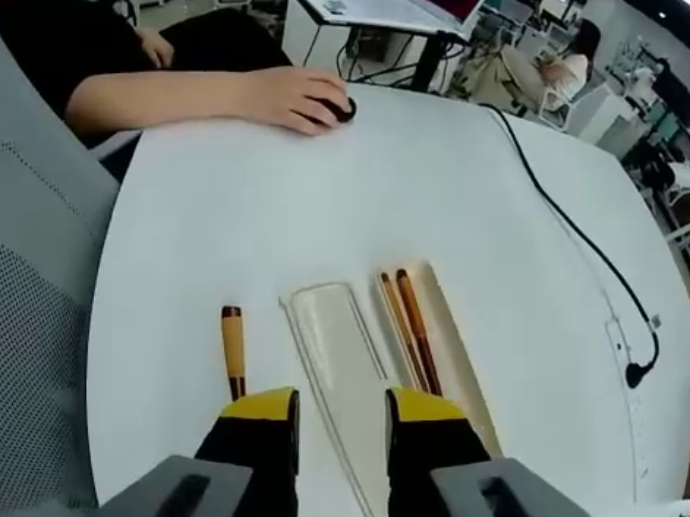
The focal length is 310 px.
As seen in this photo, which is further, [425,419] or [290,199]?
[290,199]

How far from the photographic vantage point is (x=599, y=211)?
0.440m

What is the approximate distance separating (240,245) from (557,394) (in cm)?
34.1

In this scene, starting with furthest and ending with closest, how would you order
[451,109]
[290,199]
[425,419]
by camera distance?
[451,109]
[290,199]
[425,419]

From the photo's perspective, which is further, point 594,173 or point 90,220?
point 594,173

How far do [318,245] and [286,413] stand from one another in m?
0.192

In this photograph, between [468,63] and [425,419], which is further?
[468,63]

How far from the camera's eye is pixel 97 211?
0.235 metres

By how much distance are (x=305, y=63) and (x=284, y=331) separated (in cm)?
208.0

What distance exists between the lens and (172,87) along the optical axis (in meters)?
0.283

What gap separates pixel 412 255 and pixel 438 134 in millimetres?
228

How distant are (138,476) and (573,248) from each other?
54.7cm

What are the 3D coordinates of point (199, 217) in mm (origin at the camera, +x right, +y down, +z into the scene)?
(-132, -37, 258)

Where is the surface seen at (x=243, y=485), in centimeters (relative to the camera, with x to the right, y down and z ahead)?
(-2.2, 5.0, 5.2)

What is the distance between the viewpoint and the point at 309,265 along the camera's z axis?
25.7cm

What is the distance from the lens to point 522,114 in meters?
1.682

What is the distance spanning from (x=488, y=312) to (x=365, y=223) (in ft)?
0.483

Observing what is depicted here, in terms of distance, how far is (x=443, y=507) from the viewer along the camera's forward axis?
0.047 m

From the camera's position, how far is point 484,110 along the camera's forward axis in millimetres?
501

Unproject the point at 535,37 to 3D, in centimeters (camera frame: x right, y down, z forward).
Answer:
(245.3, -278.6, 260.8)

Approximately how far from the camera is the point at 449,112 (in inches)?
17.95

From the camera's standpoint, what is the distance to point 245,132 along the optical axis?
0.328 m

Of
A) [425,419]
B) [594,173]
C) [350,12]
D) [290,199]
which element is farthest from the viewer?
[594,173]
